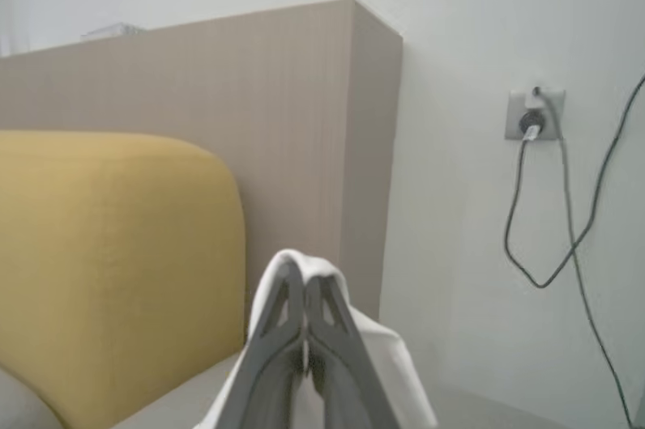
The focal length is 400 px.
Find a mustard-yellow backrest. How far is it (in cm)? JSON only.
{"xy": [56, 239], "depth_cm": 52.5}
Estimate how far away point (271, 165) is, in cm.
71.0
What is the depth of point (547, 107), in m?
0.695
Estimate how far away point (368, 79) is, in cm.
66.9
